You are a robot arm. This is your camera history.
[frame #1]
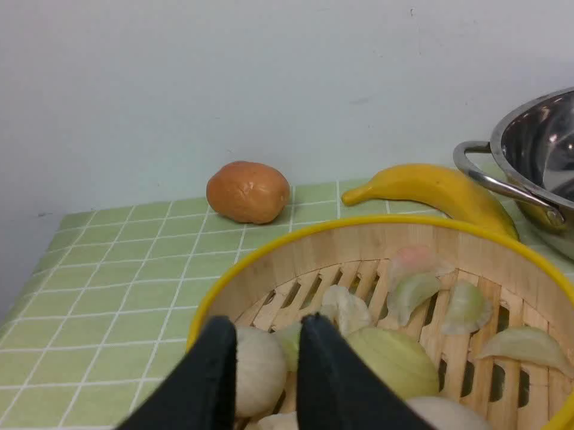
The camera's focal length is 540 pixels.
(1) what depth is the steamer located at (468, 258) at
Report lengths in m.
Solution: around 0.403 metres
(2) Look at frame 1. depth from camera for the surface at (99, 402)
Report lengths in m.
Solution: around 0.365 metres
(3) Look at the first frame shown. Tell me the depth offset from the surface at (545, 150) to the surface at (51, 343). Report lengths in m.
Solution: around -0.074 metres
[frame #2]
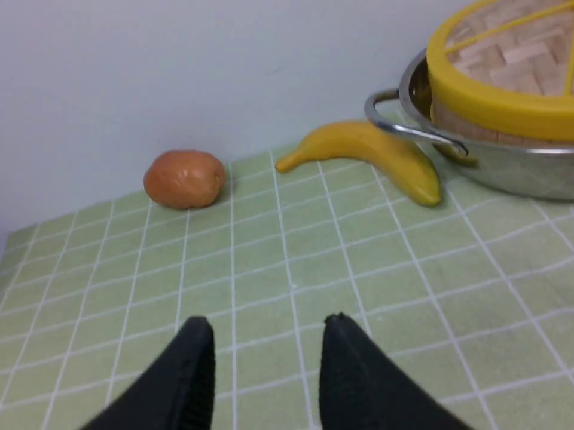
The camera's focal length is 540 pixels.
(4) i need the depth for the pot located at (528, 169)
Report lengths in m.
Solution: around 0.372 metres
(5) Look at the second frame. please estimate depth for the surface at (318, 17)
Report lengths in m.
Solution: around 0.530 metres
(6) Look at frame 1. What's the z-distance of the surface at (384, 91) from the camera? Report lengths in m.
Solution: around 0.543 metres
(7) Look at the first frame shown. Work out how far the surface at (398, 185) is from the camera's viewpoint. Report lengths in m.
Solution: around 0.523 metres
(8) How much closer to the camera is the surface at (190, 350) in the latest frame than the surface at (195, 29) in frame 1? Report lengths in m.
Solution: 0.423 metres
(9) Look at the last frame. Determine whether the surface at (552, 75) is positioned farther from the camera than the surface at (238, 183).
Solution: no
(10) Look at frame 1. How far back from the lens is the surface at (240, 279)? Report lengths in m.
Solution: around 0.393 metres
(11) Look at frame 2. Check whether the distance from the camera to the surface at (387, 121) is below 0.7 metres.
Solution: yes
